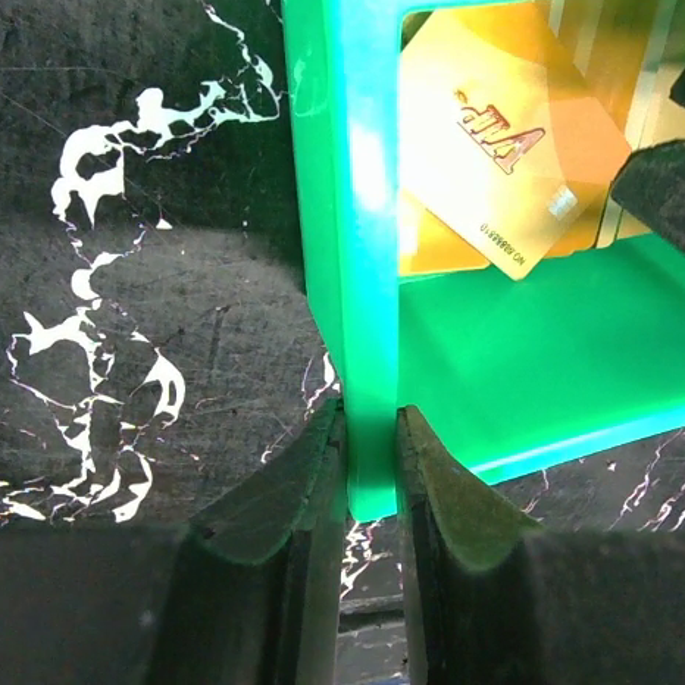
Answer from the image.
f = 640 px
versus the credit cards at 488,156, the green bin at 349,200 in camera depth: closer
Left/right direction to push the credit cards at 488,156 to the green bin at 349,200: left.
